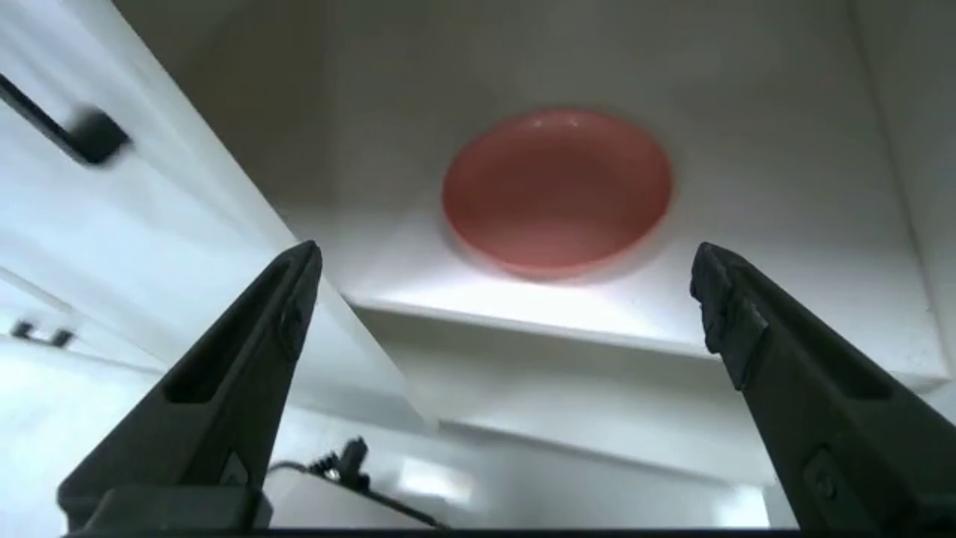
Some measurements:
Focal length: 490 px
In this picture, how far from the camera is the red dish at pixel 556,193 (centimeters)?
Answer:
35.4 cm.
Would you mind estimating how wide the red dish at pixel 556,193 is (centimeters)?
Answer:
15.5 cm.
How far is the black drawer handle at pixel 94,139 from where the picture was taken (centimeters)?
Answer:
20.4 cm.
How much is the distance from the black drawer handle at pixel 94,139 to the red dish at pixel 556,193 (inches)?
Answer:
10.5 in.
